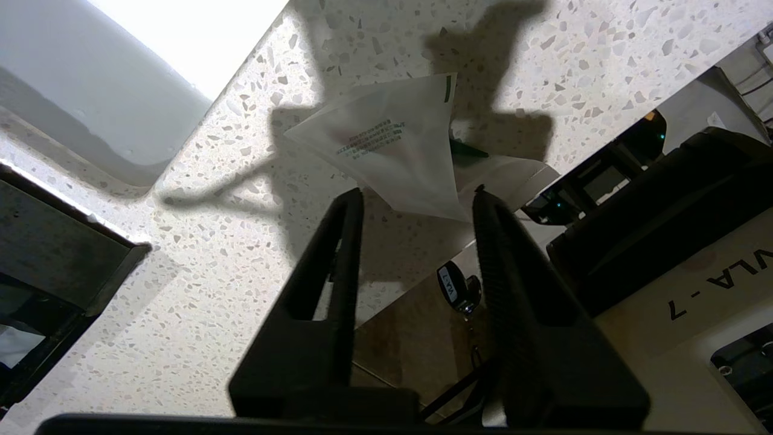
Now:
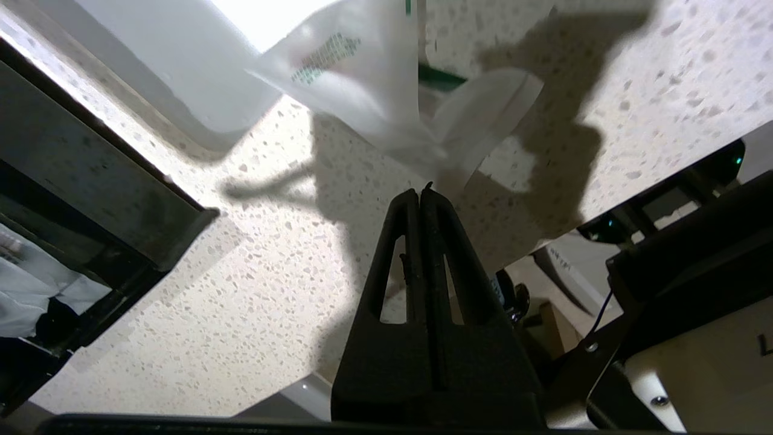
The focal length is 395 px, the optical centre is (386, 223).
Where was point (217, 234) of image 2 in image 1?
[152, 268]
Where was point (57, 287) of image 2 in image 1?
out of view
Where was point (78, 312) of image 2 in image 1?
[10, 364]
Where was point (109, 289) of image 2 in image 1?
[41, 337]
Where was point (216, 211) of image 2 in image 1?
[147, 246]
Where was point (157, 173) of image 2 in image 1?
[78, 214]
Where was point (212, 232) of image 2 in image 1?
[147, 267]
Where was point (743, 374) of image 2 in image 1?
[659, 339]
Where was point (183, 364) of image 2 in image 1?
[136, 401]
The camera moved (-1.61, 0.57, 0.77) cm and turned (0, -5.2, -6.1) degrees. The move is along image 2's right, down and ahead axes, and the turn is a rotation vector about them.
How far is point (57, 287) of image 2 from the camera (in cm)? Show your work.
Same point in image 1: out of view, so can't triangulate
Estimated depth ≈ 22.0 cm
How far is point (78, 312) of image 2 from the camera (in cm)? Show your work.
Same point in image 1: (10, 364)
Lens distortion: small
Corrected for the turn = (10, 364) rotated by (0, 5.2, 6.1) degrees = (62, 317)
Shift in x = 62 − 78 = -16 px
Pixels from centre = 62 − 386 = -324 px
Depth = (focal length × move right − pixels from centre × move ahead) ÷ shift = (395 × (-1.61) − (-324) × 0.77) ÷ (-16) = (-635.95 − (-249.48)) ÷ (-16) = -386.47 ÷ (-16) = 24.2 cm
